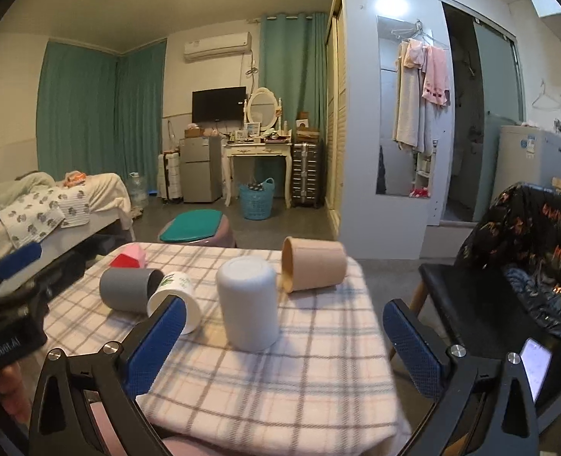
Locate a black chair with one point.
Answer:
(516, 271)

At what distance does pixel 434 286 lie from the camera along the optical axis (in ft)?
1.518

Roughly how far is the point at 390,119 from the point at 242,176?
2.006 metres

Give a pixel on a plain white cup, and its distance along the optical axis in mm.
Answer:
[248,304], 238 mm

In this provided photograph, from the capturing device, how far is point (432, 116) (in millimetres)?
1079

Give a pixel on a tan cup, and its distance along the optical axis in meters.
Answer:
(313,264), 0.344 meters

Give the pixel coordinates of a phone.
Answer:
[535, 367]

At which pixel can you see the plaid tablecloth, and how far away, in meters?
(305,375), 0.225 meters

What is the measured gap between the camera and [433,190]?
1308 millimetres

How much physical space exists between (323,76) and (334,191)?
154.8 cm

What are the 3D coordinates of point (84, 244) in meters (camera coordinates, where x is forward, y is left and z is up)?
(1.455, 1.627, -0.128)

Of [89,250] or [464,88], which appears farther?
[464,88]

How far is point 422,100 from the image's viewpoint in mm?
1051

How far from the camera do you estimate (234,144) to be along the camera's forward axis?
98.02 inches

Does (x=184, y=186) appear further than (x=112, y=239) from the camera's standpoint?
Yes

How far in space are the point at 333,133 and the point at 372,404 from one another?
7.301 ft

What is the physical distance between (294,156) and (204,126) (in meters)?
1.308

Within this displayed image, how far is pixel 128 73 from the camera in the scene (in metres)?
2.591

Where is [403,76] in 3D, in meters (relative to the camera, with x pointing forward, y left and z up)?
(1.039, -0.712, 0.895)

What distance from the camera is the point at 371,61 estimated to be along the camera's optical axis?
1060 millimetres

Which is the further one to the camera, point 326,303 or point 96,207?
point 96,207

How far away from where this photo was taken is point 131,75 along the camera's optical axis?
2618mm
